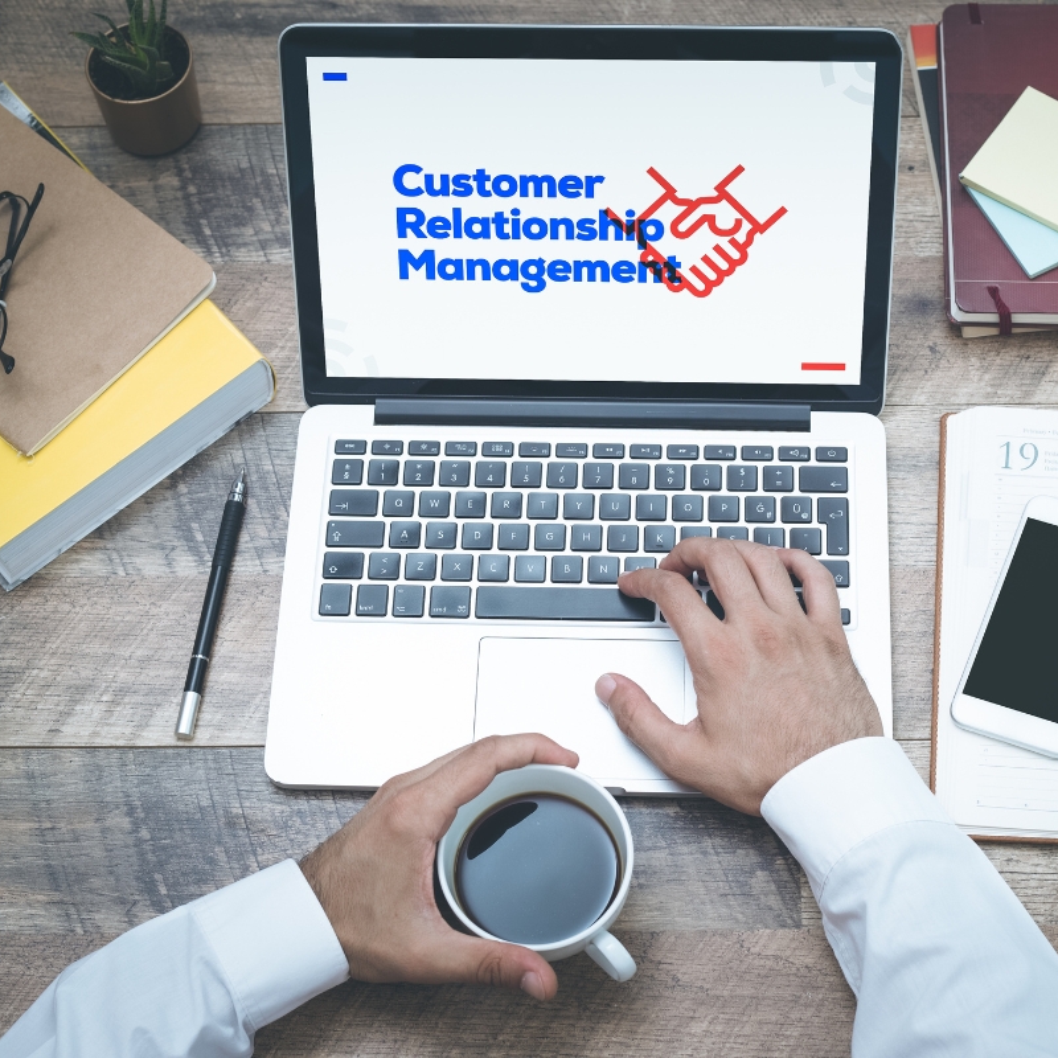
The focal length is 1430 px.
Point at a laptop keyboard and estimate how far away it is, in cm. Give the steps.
Position in the image: (557, 524)
Edge pixels: (328, 542), (847, 500)
Size in the image = sqrt((847 - 328)^2 + (542 - 500)^2) = 521 px
True size ≈ 26.7 cm
Distance from the camera = focal length * true size / size in the image = 1430 * 26.7 / 521 = 73.3 cm
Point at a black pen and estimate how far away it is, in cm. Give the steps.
Position in the image: (212, 606)
Edge pixels: (180, 737), (244, 470)
Size in the image = sqrt((244 - 180)^2 + (737 - 470)^2) = 275 px
True size ≈ 14.0 cm
Distance from the camera = focal length * true size / size in the image = 1430 * 14.0 / 275 = 72.8 cm
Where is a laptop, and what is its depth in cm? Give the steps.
Position in the image: (569, 368)
Edge pixels: (366, 787), (716, 32)
Size in the image = sqrt((716 - 366)^2 + (787 - 32)^2) = 832 px
True size ≈ 42.6 cm
Distance from the camera = focal length * true size / size in the image = 1430 * 42.6 / 832 = 73.2 cm
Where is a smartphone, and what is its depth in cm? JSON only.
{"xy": [1052, 627], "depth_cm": 71.8}
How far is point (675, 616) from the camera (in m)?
0.690
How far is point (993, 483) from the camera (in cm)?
74.8
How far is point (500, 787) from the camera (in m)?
0.646
